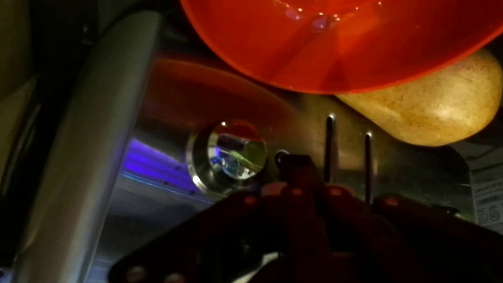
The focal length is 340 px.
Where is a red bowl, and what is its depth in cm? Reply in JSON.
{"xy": [320, 35], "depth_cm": 17.9}
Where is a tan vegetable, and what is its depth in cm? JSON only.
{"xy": [432, 110], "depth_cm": 17.6}
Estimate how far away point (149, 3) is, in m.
0.178
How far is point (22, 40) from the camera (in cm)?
22.8
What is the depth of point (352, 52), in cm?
17.4
